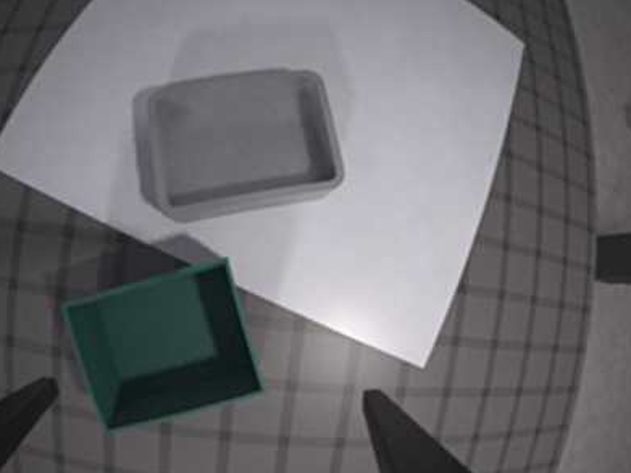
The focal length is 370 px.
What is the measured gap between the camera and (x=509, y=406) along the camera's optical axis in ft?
1.123

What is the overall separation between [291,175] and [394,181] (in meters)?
0.094

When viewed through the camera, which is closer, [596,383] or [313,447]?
[313,447]

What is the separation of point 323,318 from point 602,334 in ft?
4.888

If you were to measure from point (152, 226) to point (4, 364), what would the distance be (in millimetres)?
191

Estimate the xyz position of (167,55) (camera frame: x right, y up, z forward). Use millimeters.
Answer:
(-133, 169, 299)

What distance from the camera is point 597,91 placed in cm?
132.8

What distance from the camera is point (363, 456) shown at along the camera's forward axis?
30.1 centimetres

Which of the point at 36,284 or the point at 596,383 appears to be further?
the point at 596,383

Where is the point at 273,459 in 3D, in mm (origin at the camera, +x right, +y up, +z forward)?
(-36, -192, 283)

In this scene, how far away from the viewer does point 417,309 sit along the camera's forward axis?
1.067 ft

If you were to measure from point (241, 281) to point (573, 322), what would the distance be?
15.42 inches

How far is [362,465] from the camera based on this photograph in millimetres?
299

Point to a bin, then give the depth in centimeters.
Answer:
(165,347), 27.0 centimeters

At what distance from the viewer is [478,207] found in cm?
35.2

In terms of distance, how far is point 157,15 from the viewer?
30.1 centimetres

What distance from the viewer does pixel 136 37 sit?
29.4 cm

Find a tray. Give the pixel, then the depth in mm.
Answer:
[242,144], 302 mm
